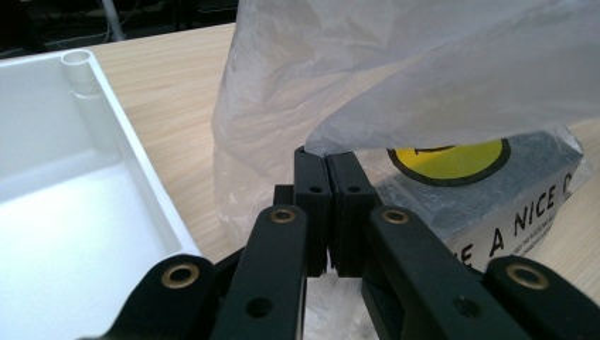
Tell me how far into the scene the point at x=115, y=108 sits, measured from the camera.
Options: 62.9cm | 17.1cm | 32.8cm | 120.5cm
17.1cm
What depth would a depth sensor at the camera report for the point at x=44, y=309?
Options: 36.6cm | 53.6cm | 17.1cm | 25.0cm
17.1cm
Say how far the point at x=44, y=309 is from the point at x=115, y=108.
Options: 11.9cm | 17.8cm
11.9cm
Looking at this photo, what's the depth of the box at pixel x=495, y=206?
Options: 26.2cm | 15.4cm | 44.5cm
15.4cm
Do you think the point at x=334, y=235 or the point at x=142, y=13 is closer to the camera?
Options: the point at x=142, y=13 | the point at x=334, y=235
the point at x=334, y=235
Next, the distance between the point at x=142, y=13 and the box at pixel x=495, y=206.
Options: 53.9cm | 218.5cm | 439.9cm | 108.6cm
218.5cm
